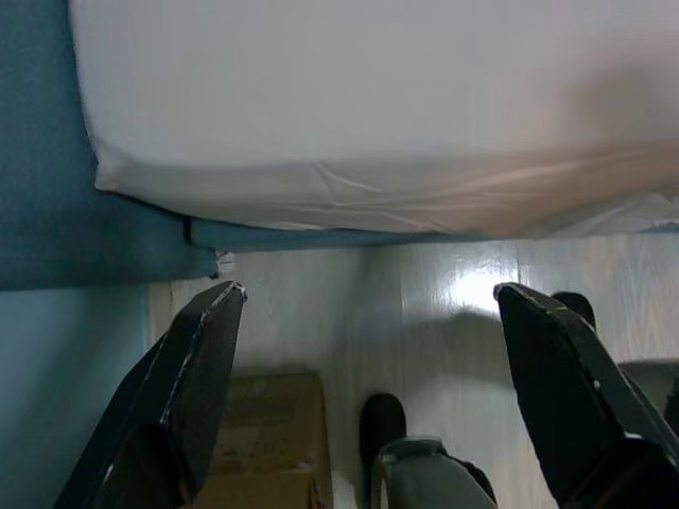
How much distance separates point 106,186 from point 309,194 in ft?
0.54

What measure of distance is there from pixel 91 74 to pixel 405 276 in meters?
0.50

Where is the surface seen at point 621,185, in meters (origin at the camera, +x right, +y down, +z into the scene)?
(0.209, -0.052, 0.322)

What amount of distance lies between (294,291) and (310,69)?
0.44 m

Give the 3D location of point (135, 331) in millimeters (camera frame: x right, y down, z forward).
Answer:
(-284, 105, 587)

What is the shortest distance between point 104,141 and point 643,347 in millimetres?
785

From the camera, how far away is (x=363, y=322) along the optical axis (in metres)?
0.69

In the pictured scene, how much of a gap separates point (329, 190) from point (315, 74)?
0.09 m

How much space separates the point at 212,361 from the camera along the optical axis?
86 millimetres

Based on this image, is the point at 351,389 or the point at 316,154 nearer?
the point at 316,154

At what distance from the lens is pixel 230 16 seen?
0.32 m

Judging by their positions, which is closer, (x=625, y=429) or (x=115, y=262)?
(x=625, y=429)

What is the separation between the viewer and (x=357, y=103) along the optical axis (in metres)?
0.30

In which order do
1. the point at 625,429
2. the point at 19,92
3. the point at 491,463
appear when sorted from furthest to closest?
the point at 491,463 > the point at 19,92 > the point at 625,429

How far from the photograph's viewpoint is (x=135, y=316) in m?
0.59

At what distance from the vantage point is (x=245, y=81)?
12.46 inches

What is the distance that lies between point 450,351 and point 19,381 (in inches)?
21.90

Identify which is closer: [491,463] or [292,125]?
[292,125]

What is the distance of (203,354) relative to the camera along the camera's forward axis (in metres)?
0.08

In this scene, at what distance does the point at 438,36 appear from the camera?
0.29 metres

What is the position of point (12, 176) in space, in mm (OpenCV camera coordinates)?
(-203, -48, 264)

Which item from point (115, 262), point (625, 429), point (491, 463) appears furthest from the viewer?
point (491, 463)

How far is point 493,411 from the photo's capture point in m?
0.69
